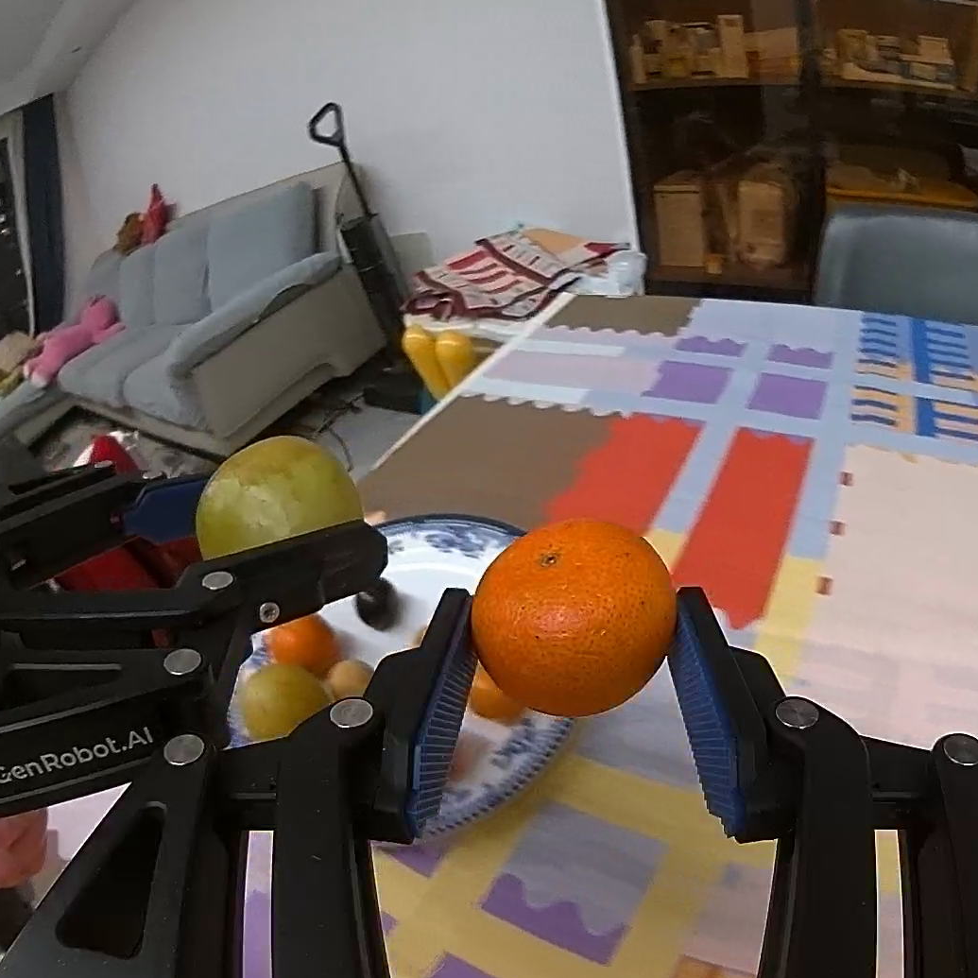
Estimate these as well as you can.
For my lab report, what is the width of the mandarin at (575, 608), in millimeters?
38 millimeters

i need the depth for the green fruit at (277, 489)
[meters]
0.137 meters

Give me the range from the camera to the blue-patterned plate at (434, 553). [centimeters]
36.5 centimeters

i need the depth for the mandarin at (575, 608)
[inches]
3.8 inches

